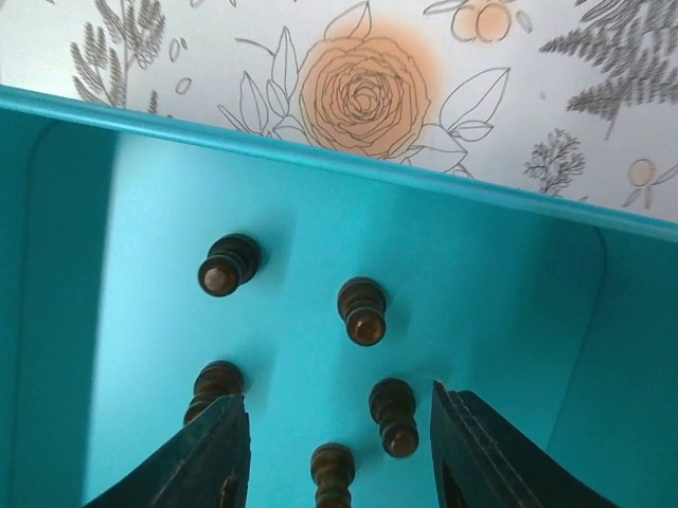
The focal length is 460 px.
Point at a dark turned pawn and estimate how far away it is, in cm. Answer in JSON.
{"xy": [393, 404], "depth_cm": 14.3}
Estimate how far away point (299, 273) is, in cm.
14.6
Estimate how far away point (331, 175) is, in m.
0.140
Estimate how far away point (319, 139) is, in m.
0.140
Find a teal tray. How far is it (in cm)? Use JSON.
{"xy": [574, 309], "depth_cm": 15.1}
